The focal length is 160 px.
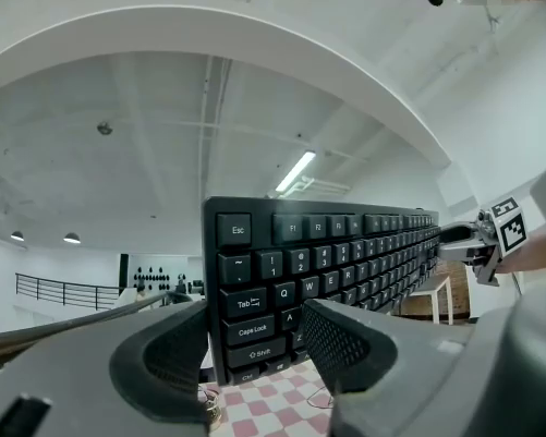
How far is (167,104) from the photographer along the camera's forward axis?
1.882m

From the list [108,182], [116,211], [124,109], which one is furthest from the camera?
[116,211]

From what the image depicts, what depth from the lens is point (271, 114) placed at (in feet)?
7.705

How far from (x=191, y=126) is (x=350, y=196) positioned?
361.9 cm

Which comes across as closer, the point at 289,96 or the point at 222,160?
the point at 289,96

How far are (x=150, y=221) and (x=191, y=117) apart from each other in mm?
4986

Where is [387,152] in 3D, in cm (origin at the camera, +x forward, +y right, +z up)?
(284.2, 228.8, 131.1)

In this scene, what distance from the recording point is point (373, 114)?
3.417 ft

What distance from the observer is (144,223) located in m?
5.305

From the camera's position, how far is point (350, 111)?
2.280 meters

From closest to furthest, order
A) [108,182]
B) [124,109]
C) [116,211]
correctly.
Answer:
[124,109]
[108,182]
[116,211]

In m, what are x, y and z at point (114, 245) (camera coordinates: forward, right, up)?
(4.603, -5.886, -1.035)

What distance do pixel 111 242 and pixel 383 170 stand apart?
8593 millimetres

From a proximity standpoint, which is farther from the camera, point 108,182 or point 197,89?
point 108,182

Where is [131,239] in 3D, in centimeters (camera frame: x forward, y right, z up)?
(514.4, -551.8, -82.0)

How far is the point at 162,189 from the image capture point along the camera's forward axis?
3.923 meters

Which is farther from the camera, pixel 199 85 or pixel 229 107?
pixel 229 107

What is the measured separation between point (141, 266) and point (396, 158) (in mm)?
8745

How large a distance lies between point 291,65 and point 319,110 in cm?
193.1

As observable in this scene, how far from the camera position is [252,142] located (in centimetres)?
289.4

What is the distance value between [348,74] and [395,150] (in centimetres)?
276.8

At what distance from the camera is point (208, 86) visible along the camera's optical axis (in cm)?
172.6

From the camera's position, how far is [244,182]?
4.149 meters
